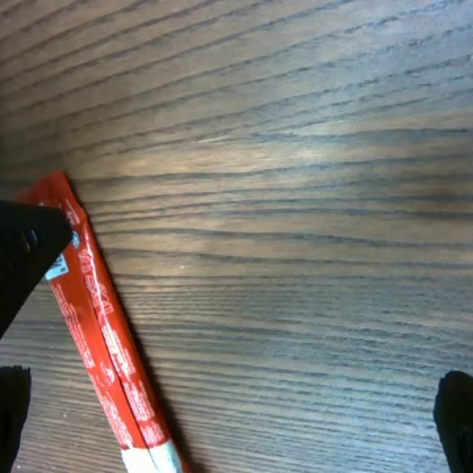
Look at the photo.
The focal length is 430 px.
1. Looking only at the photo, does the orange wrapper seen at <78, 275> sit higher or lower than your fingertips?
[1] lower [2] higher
[2] higher
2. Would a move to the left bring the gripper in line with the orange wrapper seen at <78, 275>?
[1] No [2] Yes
[2] Yes
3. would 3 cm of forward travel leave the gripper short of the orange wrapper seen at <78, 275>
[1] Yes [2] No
[1] Yes
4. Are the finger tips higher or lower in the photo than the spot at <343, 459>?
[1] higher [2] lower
[1] higher
